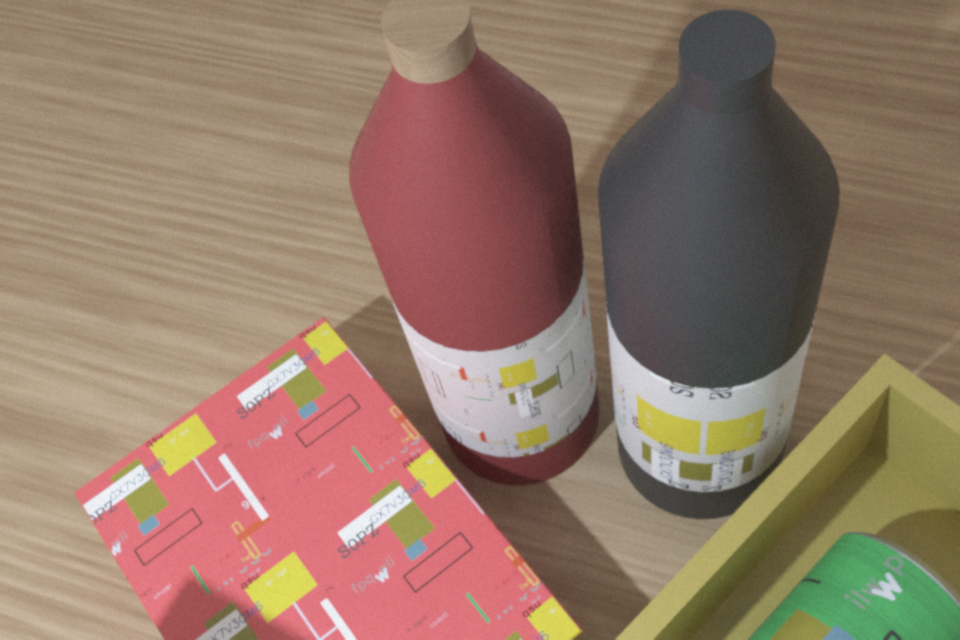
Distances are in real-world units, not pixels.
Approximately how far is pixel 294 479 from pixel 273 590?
0.057 meters

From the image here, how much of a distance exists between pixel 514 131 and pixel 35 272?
0.441 m

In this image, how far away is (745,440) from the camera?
542 millimetres

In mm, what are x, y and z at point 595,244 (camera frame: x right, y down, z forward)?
(69, -45, 716)

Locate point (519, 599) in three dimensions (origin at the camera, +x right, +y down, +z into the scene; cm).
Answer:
(1.8, 12.9, 55.6)

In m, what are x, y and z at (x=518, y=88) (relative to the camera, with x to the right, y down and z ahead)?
(0.014, -0.085, 0.441)

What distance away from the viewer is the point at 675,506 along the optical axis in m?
0.617

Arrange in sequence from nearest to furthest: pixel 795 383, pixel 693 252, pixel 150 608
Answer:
pixel 693 252
pixel 795 383
pixel 150 608

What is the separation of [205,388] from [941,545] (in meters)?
0.410

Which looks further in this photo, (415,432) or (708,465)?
(415,432)

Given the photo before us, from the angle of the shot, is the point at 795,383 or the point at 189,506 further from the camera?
the point at 189,506

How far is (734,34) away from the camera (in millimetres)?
380

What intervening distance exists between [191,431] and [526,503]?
0.589 feet

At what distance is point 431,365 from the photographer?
0.547 m

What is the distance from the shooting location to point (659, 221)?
1.376 ft

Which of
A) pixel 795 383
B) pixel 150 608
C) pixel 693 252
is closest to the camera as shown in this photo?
pixel 693 252

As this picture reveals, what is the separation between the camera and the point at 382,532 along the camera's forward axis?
0.581 meters

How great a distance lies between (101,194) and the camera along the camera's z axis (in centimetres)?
78.5

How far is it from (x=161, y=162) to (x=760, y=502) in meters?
0.455

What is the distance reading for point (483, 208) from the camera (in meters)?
0.437

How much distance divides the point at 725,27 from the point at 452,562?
0.294m

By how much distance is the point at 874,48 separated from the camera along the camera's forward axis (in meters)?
0.760
